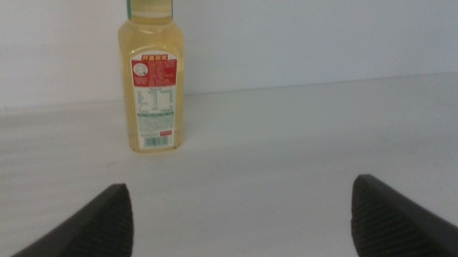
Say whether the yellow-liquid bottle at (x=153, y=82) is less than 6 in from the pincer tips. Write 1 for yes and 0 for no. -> 0
